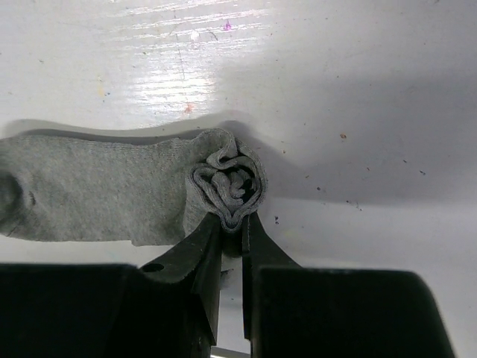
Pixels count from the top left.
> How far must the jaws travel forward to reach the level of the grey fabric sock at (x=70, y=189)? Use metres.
0.033 metres.
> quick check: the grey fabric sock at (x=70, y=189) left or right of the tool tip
Left.
